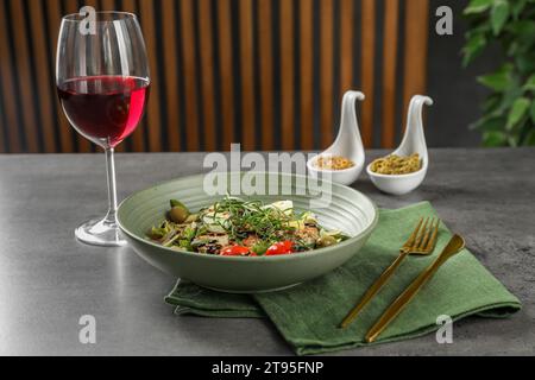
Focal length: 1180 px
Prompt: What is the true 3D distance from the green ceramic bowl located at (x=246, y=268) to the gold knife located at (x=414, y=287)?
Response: About 15.4 centimetres, straight-line.

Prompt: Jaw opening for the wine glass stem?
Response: Around 0.7 centimetres across.

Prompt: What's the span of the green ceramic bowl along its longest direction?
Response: I'd say 20.5 centimetres.

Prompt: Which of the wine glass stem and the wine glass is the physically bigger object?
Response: I'd go with the wine glass.

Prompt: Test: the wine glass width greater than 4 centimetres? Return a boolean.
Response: true

